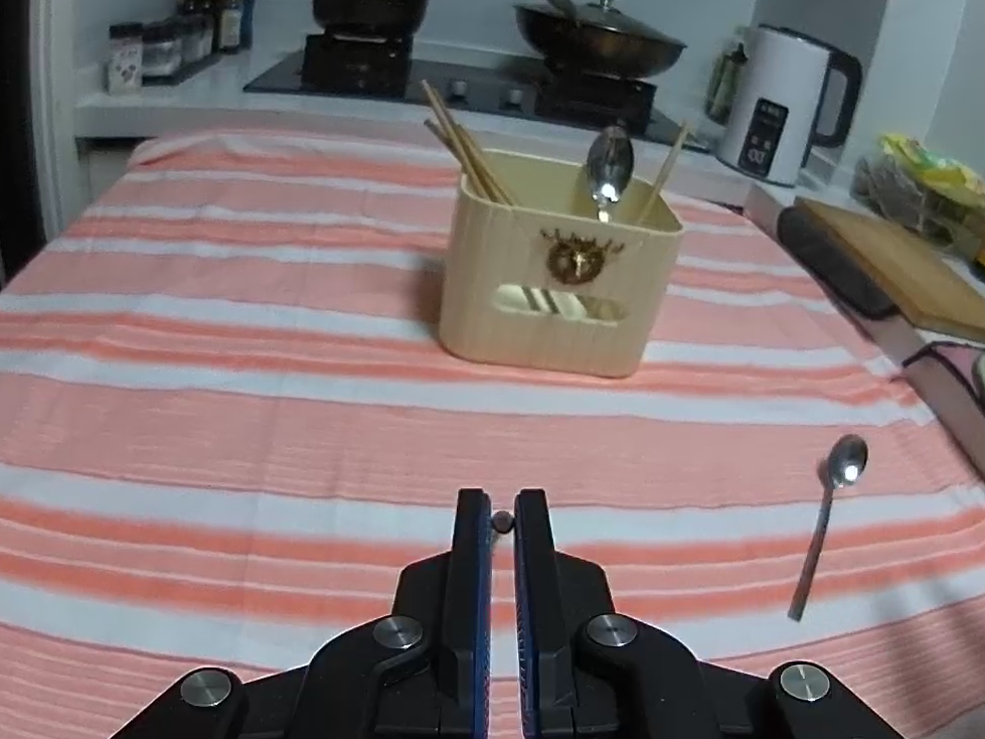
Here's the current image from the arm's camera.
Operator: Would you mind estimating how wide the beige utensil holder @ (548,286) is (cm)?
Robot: 15.9 centimeters
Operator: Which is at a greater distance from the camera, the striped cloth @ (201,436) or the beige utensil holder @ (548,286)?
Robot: the beige utensil holder
